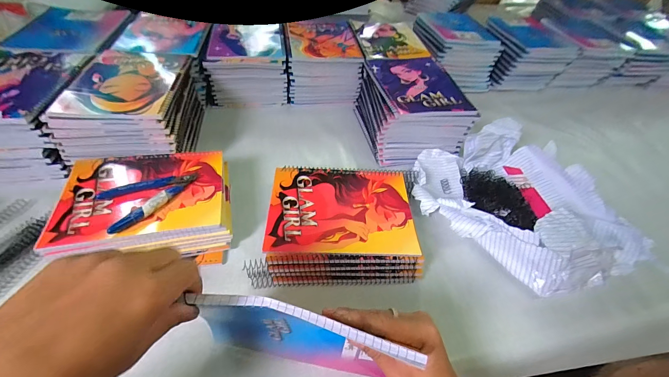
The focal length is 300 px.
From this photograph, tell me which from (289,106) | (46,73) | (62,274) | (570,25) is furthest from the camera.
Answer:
(570,25)

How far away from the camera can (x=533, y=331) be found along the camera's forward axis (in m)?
0.381

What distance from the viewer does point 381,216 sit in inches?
16.21

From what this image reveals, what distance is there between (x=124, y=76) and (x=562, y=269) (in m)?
0.696

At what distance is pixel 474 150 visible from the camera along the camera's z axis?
52.1cm

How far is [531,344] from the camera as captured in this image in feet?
1.220

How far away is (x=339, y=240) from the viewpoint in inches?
14.87

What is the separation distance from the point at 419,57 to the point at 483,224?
15.22 inches

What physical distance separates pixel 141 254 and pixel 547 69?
0.947m

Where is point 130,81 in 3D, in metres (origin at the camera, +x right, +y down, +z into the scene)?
(-0.325, -0.171, 0.475)

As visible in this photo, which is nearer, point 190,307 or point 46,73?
point 190,307

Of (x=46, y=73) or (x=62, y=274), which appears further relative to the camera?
(x=46, y=73)

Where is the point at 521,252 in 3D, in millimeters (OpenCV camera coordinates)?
(250, 85, 398)

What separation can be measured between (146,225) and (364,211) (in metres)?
0.275

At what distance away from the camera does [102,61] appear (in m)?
0.507

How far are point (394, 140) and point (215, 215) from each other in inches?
12.28

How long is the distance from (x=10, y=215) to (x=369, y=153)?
1.818 ft

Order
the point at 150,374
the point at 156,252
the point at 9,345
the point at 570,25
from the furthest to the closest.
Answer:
the point at 570,25
the point at 150,374
the point at 156,252
the point at 9,345

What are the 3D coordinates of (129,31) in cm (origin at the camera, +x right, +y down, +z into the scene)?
(-40.3, -30.9, 58.8)

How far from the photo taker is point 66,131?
1.362 feet

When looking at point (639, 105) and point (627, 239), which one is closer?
point (627, 239)

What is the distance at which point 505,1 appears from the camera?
1309mm

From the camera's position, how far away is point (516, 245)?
0.400m
